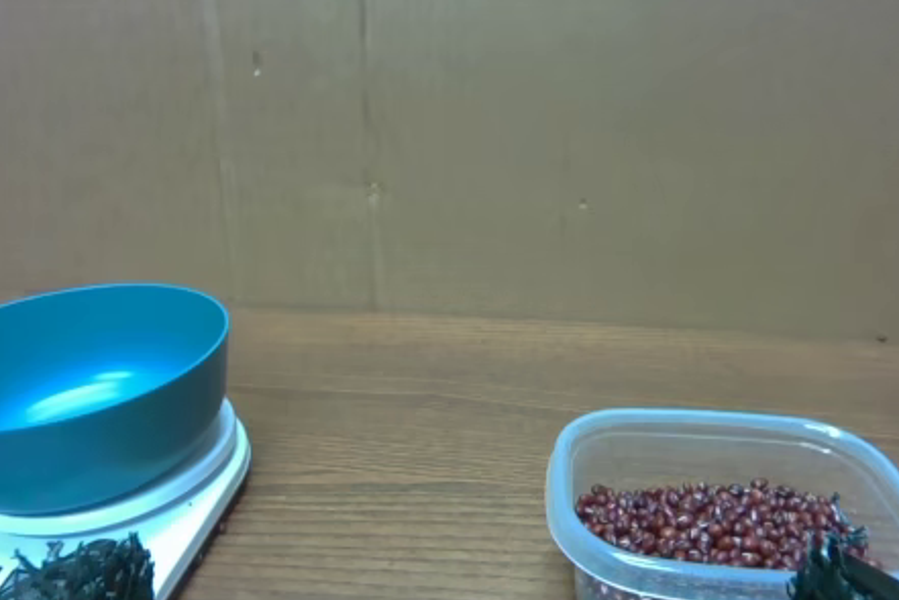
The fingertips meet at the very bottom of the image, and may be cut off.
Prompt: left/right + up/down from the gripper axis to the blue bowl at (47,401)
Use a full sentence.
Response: It's 10.4 inches to the left and 5.3 inches down in the gripper's frame.

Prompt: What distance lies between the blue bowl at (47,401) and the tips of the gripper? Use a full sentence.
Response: The gap between the jaw tips and the blue bowl is about 15.9 inches.

